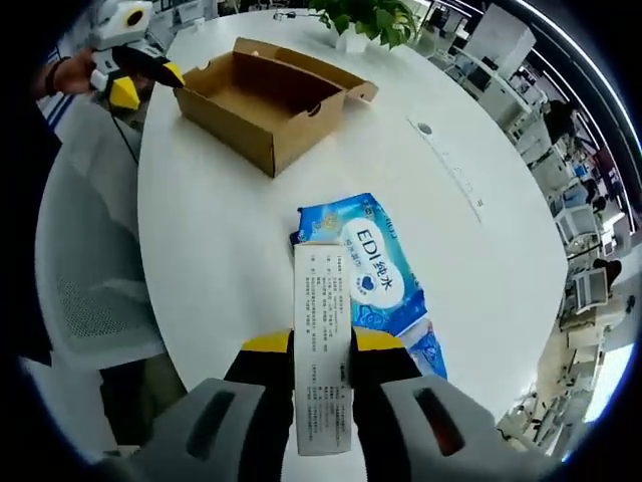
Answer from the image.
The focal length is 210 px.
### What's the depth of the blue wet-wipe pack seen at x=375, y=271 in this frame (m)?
The blue wet-wipe pack seen at x=375, y=271 sits about 0.223m away.

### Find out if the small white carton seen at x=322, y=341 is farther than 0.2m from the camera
no

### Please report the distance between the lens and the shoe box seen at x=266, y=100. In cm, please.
Looks like 34.7cm.

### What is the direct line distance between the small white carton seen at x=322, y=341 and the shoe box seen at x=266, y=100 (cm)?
It comes to 42.6cm.

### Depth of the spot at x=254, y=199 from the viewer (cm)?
27.5cm, roughly.

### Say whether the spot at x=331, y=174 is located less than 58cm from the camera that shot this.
yes

